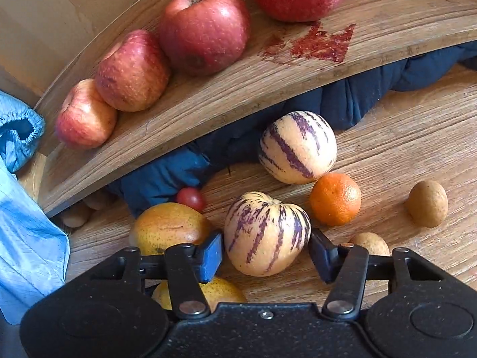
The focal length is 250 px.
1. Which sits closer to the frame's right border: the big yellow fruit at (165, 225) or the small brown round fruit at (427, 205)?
the small brown round fruit
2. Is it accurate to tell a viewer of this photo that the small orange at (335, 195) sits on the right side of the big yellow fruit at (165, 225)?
yes
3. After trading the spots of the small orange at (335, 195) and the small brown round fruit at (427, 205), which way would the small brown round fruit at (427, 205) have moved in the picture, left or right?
left
